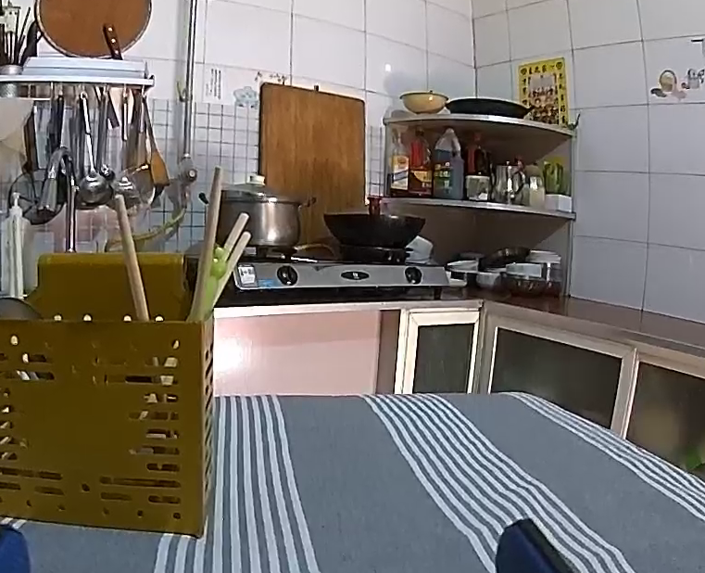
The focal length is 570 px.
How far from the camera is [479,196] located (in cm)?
209.9

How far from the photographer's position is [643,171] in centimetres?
183.6

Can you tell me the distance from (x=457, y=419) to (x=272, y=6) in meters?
1.790

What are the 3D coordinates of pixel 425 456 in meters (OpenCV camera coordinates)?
(0.061, 0.134, 0.443)

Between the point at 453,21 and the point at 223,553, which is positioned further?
the point at 453,21

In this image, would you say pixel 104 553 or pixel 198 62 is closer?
pixel 104 553

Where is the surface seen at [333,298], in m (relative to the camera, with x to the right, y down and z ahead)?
(-0.047, 0.029, 1.464)

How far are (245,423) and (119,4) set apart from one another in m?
1.591

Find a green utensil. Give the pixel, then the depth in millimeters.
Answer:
(217, 278), 356 millimeters

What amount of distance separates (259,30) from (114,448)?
185.4cm

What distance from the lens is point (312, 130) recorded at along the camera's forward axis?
198.2 cm

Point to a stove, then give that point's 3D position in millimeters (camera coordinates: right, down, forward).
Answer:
[342,273], at (-27, -33, 1516)

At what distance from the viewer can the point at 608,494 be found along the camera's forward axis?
0.365 meters

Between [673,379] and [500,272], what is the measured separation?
2.926 ft

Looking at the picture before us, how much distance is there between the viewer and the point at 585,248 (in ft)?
6.750

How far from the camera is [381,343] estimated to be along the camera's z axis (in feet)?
5.259

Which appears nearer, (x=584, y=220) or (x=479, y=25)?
(x=584, y=220)

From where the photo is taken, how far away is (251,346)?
53.67 inches

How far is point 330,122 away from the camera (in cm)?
202.4
